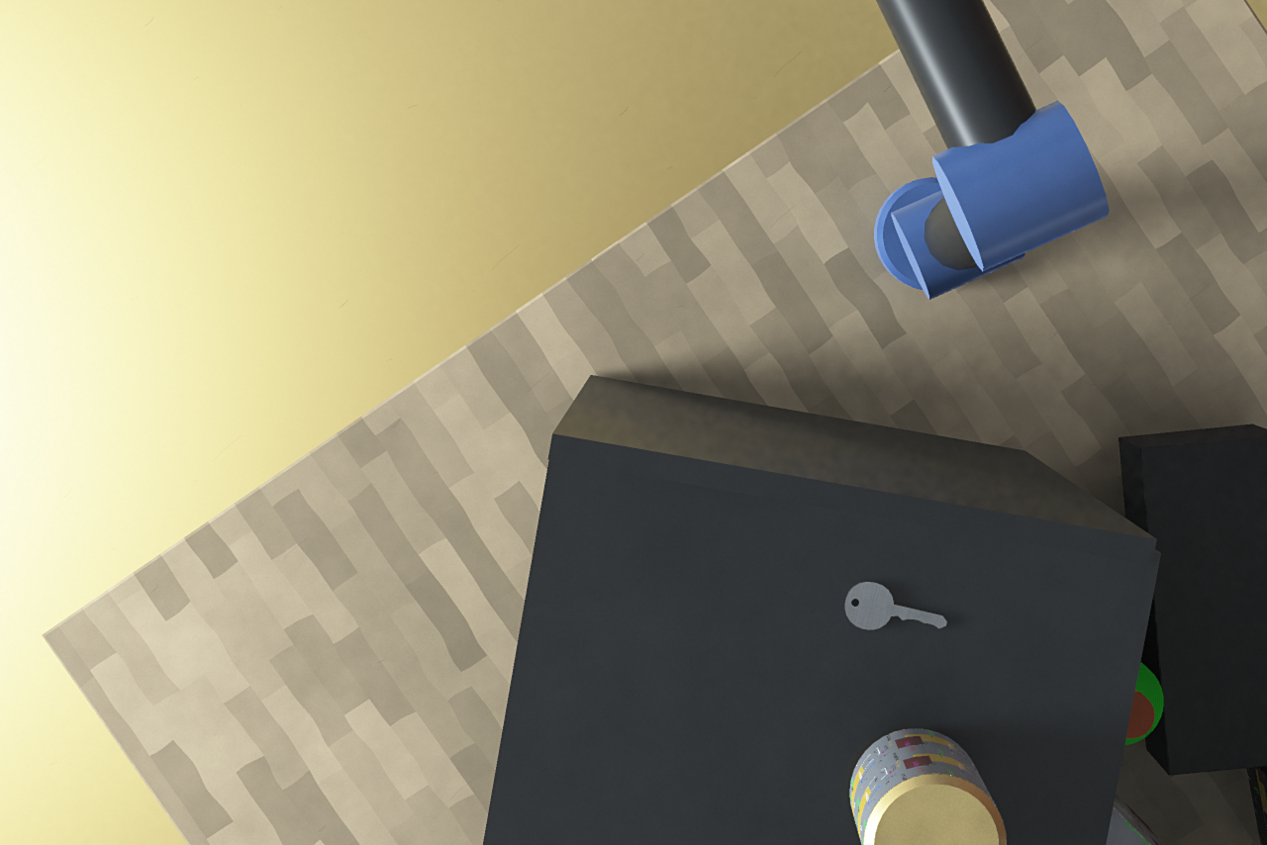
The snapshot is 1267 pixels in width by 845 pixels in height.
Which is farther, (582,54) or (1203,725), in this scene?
(582,54)

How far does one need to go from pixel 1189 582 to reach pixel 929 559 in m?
0.496

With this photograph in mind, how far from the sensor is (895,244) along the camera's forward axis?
1.856 meters

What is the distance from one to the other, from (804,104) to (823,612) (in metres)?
1.402

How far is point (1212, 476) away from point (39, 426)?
136.5 cm

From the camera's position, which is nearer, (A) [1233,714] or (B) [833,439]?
(B) [833,439]

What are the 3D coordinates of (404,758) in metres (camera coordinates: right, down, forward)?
(-0.162, 0.238, 1.924)

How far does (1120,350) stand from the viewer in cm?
189.3

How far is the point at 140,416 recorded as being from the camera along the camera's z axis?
2.745 metres

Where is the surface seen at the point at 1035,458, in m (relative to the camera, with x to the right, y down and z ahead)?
(0.272, 0.024, 1.833)

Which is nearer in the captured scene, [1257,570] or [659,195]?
[1257,570]

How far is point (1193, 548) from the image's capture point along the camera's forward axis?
1.809m

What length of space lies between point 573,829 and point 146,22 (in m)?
1.535

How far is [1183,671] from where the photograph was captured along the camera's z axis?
181.5 centimetres

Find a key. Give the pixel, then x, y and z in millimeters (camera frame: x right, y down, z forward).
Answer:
(882, 608), at (125, 94, 1368)

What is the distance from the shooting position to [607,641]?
1375 mm

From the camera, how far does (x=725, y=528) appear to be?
1370 millimetres

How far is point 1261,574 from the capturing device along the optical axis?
1.810m
